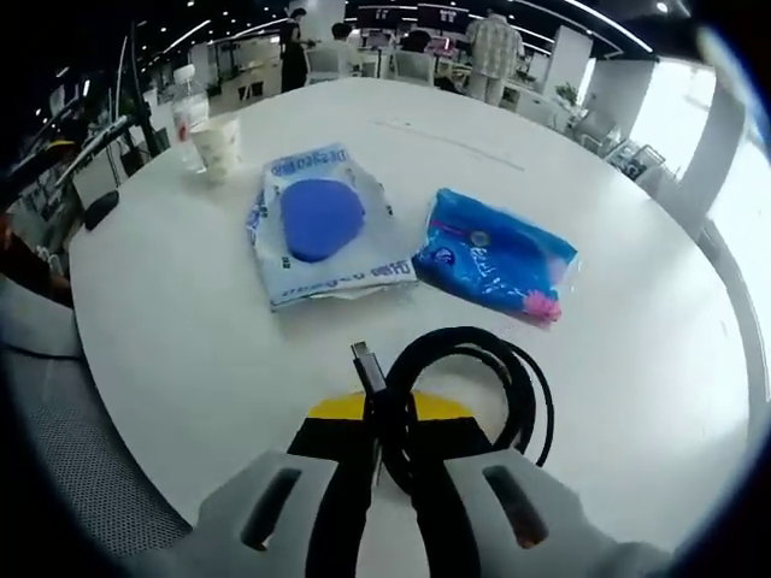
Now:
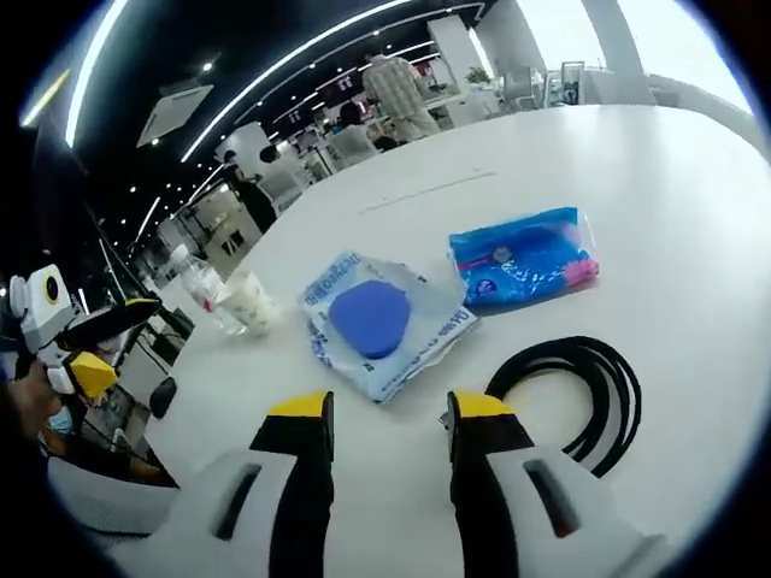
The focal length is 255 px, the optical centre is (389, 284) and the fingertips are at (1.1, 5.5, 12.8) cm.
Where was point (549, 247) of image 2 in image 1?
[529, 264]
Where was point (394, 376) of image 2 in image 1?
[302, 286]
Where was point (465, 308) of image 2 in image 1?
[411, 263]
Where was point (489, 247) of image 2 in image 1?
[472, 223]
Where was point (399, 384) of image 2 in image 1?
[301, 297]
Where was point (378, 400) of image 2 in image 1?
[273, 302]
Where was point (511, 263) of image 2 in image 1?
[482, 251]
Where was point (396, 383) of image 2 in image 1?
[299, 295]
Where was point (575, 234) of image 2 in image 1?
[560, 271]
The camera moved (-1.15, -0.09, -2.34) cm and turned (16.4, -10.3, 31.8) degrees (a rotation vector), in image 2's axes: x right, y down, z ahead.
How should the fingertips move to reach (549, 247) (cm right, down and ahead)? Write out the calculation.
In image 1: (529, 264)
Lens distortion: too large to triangulate
Depth ~ 19.8 cm
Right of the camera ~ 14.7 cm
Down from the camera ~ -3.4 cm
Offset = (right, down, depth) - fingertips = (14.7, -3.4, 19.8) - (1.1, 5.5, 12.8) = (13.6, -8.9, 7.0) cm
Is that point where the fingertips would close? no
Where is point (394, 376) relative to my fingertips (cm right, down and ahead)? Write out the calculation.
In image 1: (302, 286)
Lens distortion: too large to triangulate
Depth ~ 18.8 cm
Right of the camera ~ 0.4 cm
Down from the camera ~ 7.1 cm
Offset = (right, down, depth) - fingertips = (0.4, 7.1, 18.8) - (1.1, 5.5, 12.8) = (-0.7, 1.6, 6.0) cm
Is that point where the fingertips would close? no
